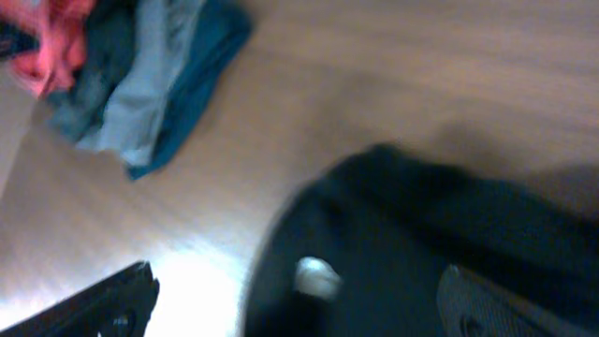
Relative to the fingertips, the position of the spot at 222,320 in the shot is lower.
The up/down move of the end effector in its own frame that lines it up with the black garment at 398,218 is 6 centimeters down.
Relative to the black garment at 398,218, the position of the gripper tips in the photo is lower.
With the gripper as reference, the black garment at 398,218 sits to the right.
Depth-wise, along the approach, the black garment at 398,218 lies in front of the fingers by 12 centimeters.
